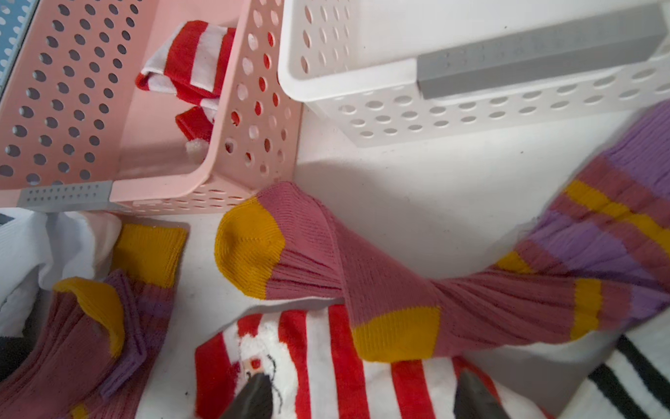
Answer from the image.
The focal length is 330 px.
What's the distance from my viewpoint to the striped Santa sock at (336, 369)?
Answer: It's roughly 177 millimetres from the lens.
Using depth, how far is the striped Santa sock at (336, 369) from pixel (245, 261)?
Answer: Approximately 88 millimetres.
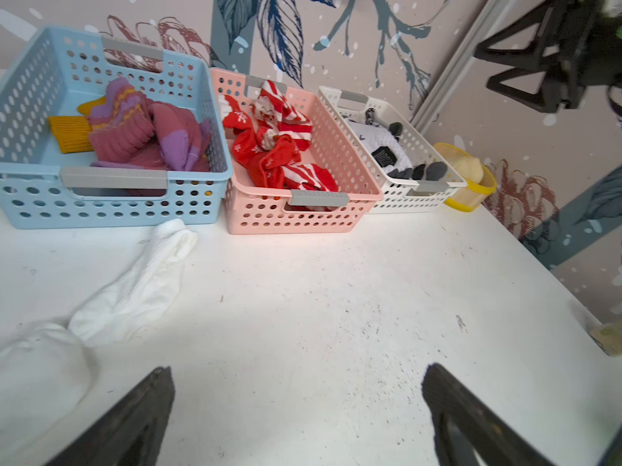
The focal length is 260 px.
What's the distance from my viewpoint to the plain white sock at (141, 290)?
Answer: It's roughly 230 millimetres from the lens.
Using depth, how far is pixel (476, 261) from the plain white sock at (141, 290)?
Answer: Approximately 539 millimetres.
